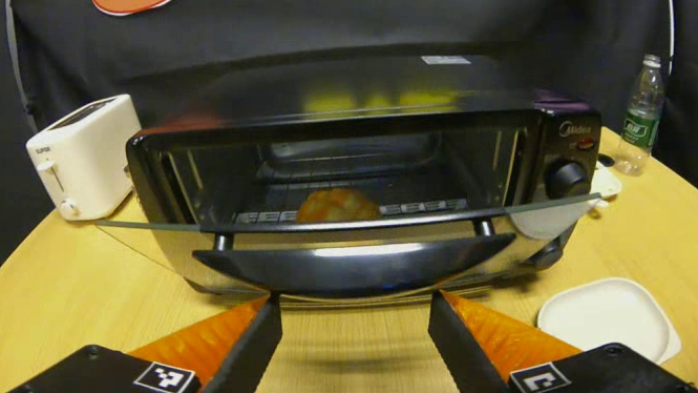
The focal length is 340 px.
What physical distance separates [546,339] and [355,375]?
0.173 metres

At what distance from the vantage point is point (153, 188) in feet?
0.684

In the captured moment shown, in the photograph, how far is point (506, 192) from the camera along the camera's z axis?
0.715 ft

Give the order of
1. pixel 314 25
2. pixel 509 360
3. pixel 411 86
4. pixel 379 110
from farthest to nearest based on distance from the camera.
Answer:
pixel 314 25, pixel 411 86, pixel 379 110, pixel 509 360

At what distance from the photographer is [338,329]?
262 millimetres

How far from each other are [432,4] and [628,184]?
0.482 metres

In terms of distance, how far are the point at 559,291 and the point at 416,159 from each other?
23.9 cm

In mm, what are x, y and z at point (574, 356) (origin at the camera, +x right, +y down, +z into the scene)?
(66, 58, 73)

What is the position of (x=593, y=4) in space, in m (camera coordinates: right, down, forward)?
(0.554, -0.469, 0.478)

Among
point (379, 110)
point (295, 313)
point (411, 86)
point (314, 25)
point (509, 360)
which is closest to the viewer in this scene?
point (509, 360)

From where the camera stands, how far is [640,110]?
329 mm

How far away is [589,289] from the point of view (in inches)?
9.49

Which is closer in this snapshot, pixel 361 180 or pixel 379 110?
pixel 379 110

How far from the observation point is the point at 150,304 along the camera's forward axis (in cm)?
28.5

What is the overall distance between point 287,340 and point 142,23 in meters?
0.640

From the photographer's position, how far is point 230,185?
12.23 inches

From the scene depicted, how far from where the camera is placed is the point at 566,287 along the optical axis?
0.847 feet

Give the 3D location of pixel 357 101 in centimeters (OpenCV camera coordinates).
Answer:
(0.5, -6.6, 19.9)

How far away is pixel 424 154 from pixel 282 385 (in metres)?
0.318

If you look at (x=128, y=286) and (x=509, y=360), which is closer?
(x=509, y=360)

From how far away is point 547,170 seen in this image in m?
0.192

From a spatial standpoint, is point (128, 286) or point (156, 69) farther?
point (156, 69)

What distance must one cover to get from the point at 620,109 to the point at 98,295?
1.122 meters
